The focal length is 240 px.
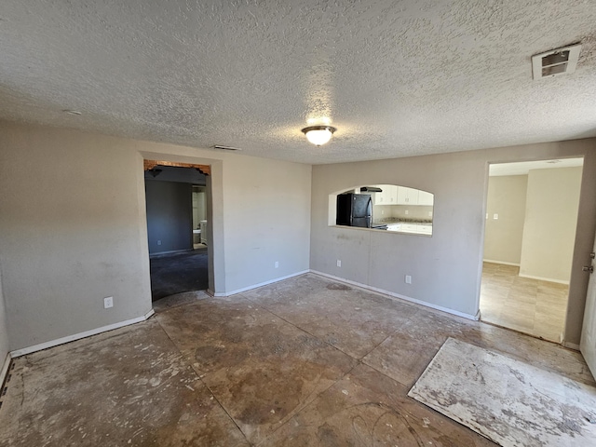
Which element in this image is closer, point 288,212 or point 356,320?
point 356,320

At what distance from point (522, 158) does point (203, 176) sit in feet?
22.3

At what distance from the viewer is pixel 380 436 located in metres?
1.60

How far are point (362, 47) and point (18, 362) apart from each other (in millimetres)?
3740

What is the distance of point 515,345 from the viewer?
261 cm

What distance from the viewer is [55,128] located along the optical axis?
2400mm

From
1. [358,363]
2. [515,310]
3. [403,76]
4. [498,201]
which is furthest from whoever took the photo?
[498,201]

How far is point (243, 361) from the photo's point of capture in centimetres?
232

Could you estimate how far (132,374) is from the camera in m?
2.13

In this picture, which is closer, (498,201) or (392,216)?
(498,201)

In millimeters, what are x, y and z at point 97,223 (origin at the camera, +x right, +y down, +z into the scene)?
(-2231, 5, 2699)

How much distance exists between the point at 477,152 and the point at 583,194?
1.06 metres

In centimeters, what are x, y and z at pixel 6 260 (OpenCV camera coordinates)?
(-272, 34, 227)

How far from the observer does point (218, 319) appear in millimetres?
3115

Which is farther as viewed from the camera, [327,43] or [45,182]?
[45,182]

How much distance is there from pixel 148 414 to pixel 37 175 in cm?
241

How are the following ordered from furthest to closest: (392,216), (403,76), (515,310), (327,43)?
(392,216) > (515,310) > (403,76) > (327,43)

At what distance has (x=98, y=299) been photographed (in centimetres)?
275

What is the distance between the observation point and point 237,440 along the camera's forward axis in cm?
156

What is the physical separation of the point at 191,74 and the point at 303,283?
378cm

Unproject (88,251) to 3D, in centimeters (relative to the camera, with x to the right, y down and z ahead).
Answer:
(-230, 31, 268)

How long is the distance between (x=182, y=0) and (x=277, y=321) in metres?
3.02

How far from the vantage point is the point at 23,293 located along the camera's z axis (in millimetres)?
2355
